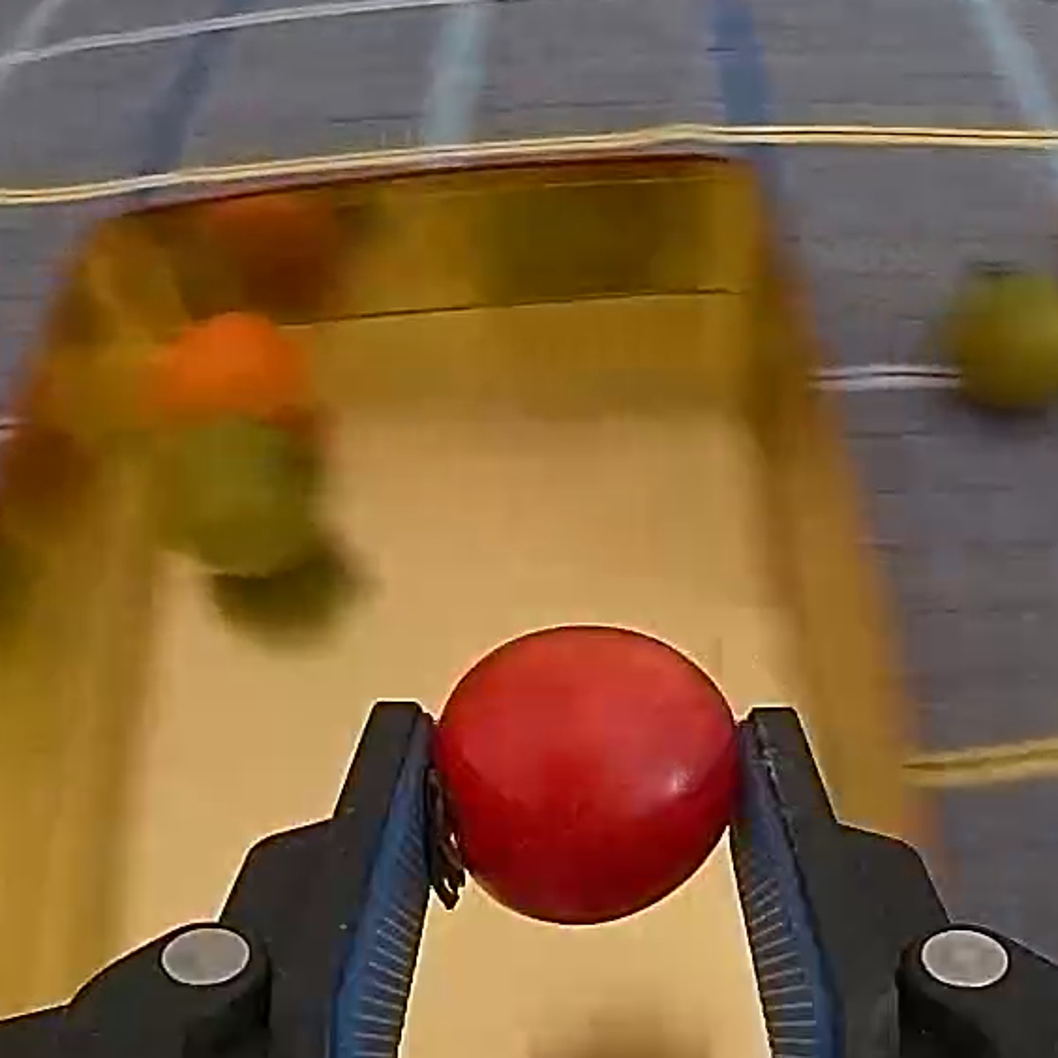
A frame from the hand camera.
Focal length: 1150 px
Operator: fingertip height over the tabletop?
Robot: 9.7 cm
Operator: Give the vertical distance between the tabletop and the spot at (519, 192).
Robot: 4.1 cm
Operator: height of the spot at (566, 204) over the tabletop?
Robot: 3.6 cm
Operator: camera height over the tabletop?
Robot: 21.9 cm
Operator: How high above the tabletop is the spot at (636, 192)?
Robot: 3.9 cm
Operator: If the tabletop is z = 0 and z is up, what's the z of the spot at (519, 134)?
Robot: 0.0 cm
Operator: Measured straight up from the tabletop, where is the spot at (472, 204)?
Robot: 3.8 cm
